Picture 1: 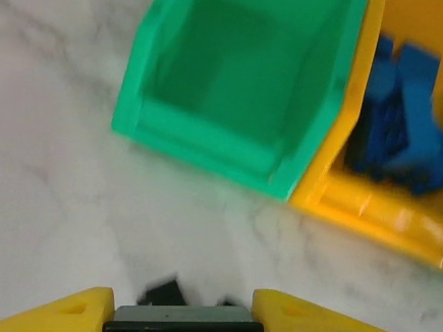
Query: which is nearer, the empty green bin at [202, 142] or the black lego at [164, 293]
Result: the black lego
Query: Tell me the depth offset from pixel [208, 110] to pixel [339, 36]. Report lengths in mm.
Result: -40 mm
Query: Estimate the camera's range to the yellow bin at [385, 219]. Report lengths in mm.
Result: 257 mm
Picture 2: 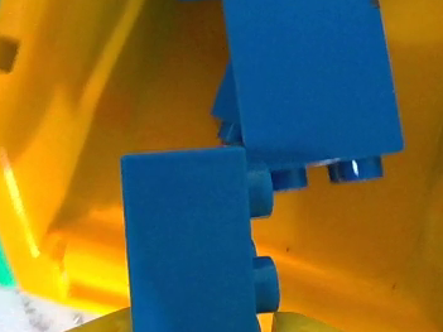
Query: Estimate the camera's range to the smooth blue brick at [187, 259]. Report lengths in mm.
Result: 74 mm
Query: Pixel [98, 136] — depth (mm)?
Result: 137 mm
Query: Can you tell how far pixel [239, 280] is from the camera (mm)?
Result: 75 mm
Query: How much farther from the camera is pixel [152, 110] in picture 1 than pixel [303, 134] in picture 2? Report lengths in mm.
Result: 138 mm
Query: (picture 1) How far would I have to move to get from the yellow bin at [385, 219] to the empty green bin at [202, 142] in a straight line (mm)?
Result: 124 mm
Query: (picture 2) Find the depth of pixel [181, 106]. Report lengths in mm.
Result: 166 mm
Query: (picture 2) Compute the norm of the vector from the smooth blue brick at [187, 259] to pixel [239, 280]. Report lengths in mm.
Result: 8 mm
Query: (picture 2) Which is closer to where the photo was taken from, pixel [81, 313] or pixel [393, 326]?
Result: pixel [393, 326]
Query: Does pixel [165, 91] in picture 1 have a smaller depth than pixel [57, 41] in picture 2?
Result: no
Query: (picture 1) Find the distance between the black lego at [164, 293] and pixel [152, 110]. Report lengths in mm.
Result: 107 mm
